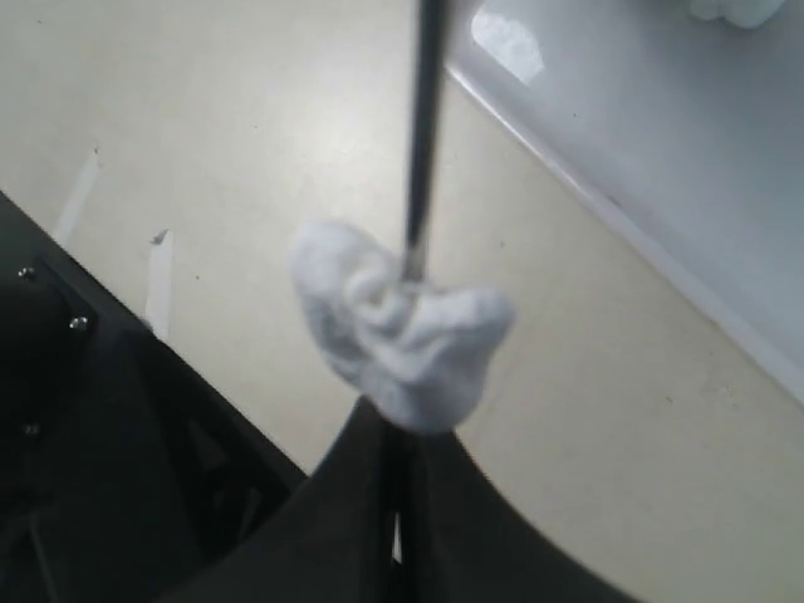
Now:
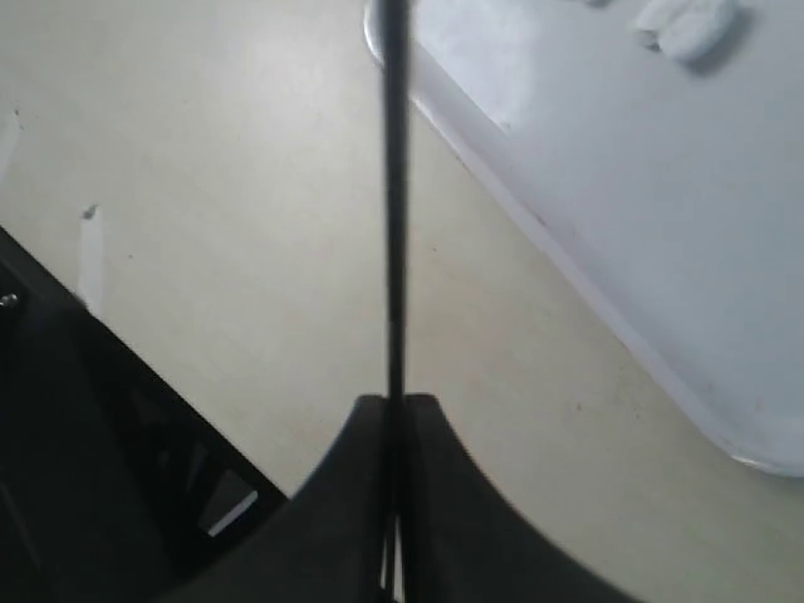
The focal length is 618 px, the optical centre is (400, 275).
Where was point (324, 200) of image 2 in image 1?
[388, 205]
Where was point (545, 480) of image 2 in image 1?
[636, 481]
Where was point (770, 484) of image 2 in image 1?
out of view
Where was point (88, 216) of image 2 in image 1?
[158, 241]
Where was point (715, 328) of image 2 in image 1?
out of view
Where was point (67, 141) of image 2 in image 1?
[141, 174]
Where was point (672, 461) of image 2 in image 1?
[782, 451]
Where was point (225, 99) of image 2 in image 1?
[291, 121]
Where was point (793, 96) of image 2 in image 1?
out of view
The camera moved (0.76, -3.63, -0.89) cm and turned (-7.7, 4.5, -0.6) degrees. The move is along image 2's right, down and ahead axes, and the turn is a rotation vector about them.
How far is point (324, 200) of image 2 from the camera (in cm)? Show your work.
Same point in image 1: (388, 205)
Lens distortion: small
Without the rotation = (388, 205) rotated by (7.7, -4.5, 0.6) degrees = (339, 118)
Disparity in y = 118 − 200 = -82 px
Pixels from centre = 118 − 275 = -157 px
Depth = (focal length × move down − pixels from centre × move ahead) / disparity = (618 × (-3.63) − (-157) × (-0.89)) / (-82) = (-2243.34 − 139.73) / (-82) = -2383.07 / (-82) = 29.1 cm
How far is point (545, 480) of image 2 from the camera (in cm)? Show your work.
Same point in image 1: (636, 481)
Lens distortion: small
Without the rotation = (636, 481) rotated by (7.7, -4.5, 0.6) degrees = (573, 390)
Disparity in y = 390 − 480 = -90 px
Pixels from centre = 390 − 275 = 115 px
Depth = (focal length × move down − pixels from centre × move ahead) / disparity = (618 × (-3.63) − 115 × (-0.89)) / (-90) = (-2243.34 − (-102.35)) / (-90) = -2140.99 / (-90) = 23.8 cm
